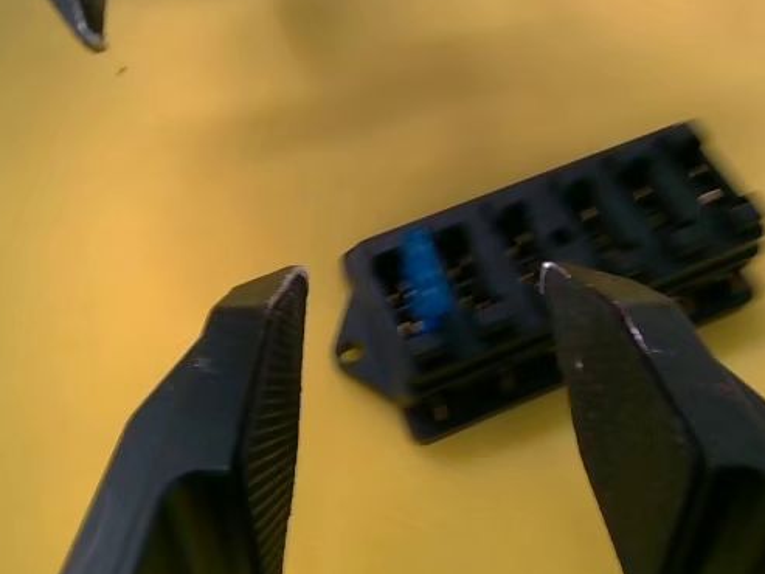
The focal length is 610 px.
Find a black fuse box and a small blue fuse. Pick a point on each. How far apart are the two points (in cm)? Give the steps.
Black fuse box: pixel (646, 210), depth ≈ 14.2 cm
Small blue fuse: pixel (432, 303), depth ≈ 12.7 cm
Gap in the image plane ≈ 5.5 cm
Depth gap = 14.2 - 12.7 = 1.5 cm
Distance = √(gap in the image plane² + depth gap²) = √(5.5² + 1.5²) = 5.7 cm
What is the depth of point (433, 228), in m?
0.137
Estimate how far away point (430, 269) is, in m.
0.131
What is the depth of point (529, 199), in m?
0.141
